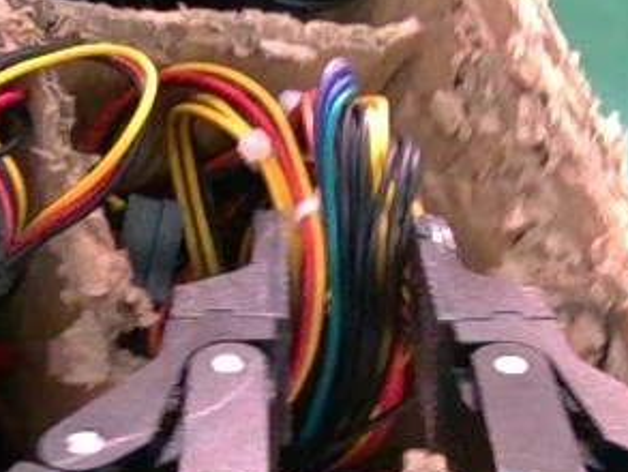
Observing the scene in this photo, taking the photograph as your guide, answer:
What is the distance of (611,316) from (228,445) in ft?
0.350

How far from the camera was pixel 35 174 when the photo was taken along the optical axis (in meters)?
0.164

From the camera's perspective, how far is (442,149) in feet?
0.684

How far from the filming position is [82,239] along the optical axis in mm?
163

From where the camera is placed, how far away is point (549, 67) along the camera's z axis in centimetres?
19.2

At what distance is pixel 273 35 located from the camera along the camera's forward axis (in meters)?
0.195

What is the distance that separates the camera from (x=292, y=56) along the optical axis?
196 mm

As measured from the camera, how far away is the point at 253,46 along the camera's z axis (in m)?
0.192

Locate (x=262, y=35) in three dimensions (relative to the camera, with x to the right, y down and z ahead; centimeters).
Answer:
(-1.1, -4.1, 19.3)

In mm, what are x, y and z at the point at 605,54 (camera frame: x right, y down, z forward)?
(557, -347, 1805)

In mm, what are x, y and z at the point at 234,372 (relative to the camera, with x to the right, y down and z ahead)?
(-9, 16, 108)

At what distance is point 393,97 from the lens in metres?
0.218

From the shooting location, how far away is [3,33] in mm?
168
